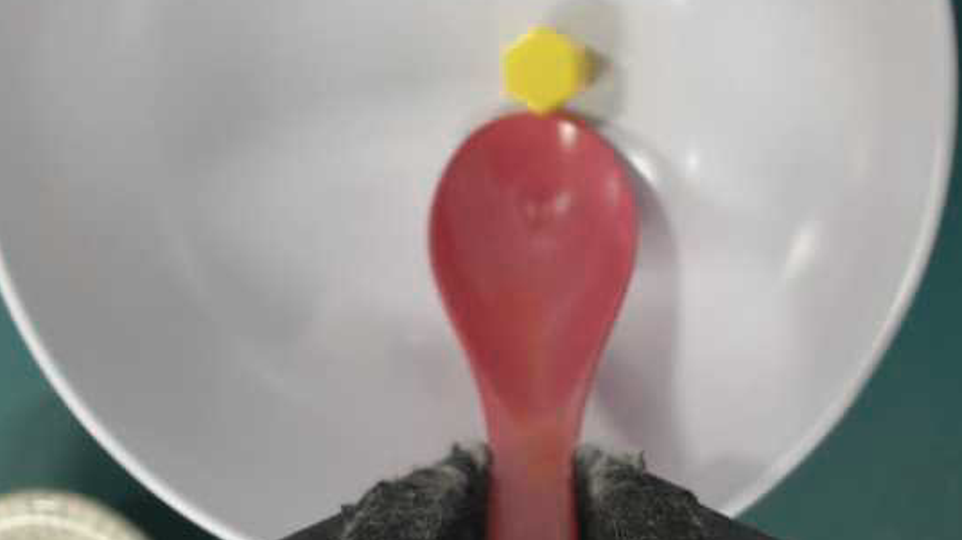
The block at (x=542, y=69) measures 1.6 centimeters across.
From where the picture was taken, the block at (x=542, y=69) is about 21.7 centimeters away.
